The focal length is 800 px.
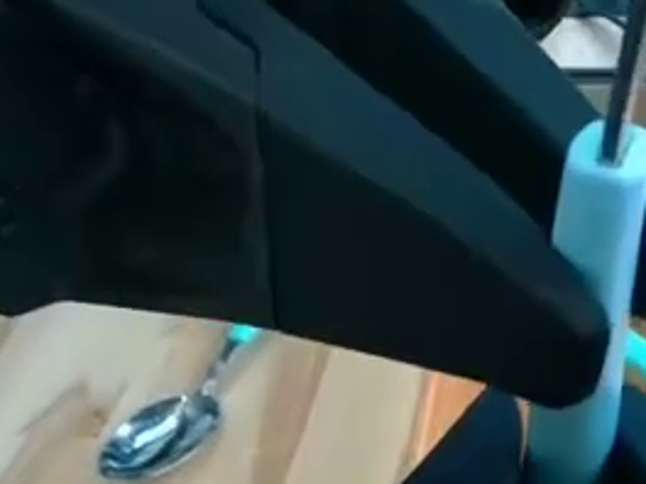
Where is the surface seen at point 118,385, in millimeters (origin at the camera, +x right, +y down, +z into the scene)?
(-90, 65, 385)

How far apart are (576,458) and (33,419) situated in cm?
34.2

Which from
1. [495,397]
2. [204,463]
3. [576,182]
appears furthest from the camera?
[204,463]

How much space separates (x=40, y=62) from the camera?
0.285 ft

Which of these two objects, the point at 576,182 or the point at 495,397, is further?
the point at 495,397

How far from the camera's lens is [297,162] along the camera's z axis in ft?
0.238

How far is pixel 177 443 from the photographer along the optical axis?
0.342 metres

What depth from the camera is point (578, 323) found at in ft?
0.216

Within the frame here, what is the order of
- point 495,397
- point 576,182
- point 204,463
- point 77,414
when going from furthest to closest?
1. point 77,414
2. point 204,463
3. point 495,397
4. point 576,182

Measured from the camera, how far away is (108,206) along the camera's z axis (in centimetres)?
9.4

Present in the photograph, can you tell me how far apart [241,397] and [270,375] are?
0.016 m

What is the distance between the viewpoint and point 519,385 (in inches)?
2.86

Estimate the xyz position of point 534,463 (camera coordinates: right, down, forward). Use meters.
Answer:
(0.022, 0.024, 0.081)

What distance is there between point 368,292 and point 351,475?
258 mm

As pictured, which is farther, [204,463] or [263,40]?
[204,463]

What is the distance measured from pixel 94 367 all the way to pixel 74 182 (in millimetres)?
319

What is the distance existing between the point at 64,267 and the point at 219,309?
2.3 cm

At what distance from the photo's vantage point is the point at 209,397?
1.179 feet

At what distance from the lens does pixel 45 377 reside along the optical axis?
40.0 centimetres

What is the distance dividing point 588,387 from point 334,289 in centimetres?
2.6

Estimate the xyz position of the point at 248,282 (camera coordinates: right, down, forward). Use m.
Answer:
(-0.007, 0.004, 0.086)

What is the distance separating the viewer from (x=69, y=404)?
1.254 feet

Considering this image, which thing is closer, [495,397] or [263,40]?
[263,40]
